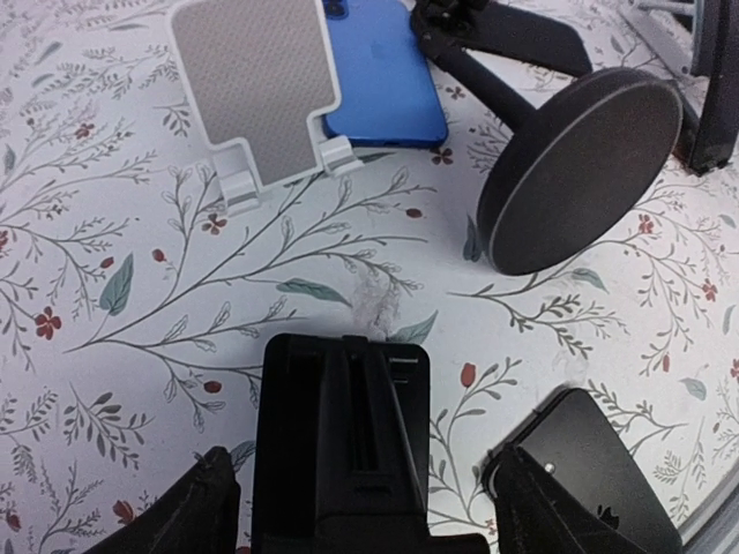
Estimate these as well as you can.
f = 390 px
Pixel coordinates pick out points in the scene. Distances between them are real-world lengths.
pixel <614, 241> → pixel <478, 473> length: 0.16 meters
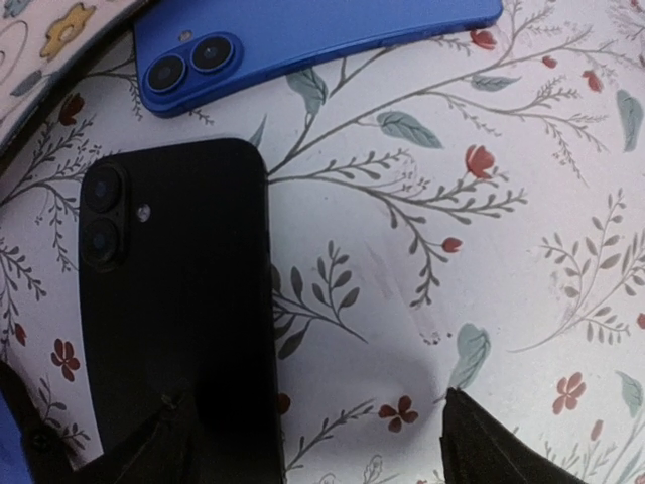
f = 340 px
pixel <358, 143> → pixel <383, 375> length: 0.07 meters
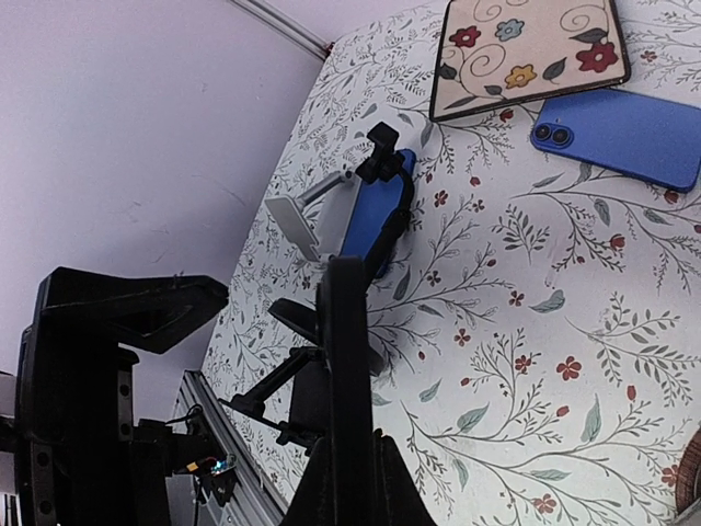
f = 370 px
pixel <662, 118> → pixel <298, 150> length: 0.53 meters
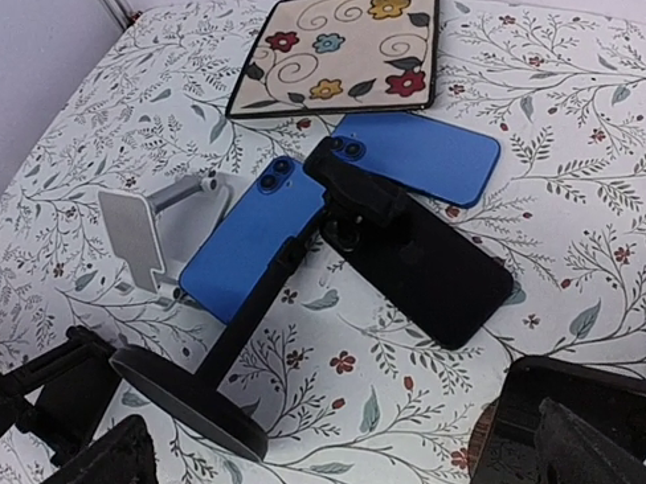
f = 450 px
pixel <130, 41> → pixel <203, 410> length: 0.64 meters
